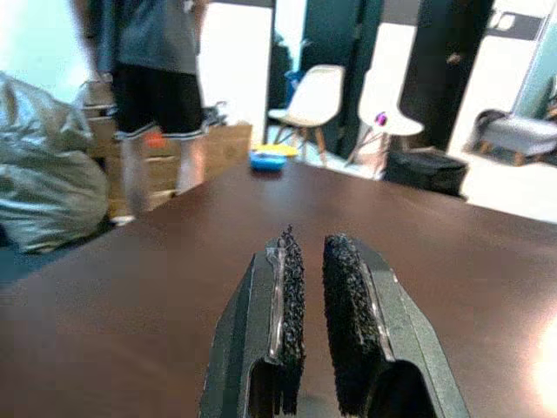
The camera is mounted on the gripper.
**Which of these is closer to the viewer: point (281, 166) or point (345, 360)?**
Point (345, 360).

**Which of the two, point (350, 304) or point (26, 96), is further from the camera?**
Point (26, 96).

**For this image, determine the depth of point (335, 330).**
8.2 centimeters.

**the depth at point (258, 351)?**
6.6 centimeters.

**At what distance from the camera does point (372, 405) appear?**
7.1 centimeters.

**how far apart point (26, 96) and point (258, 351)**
154.8 centimeters.

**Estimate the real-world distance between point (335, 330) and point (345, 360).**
0.9 centimeters.

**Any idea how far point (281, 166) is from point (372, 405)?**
63.5 centimeters.

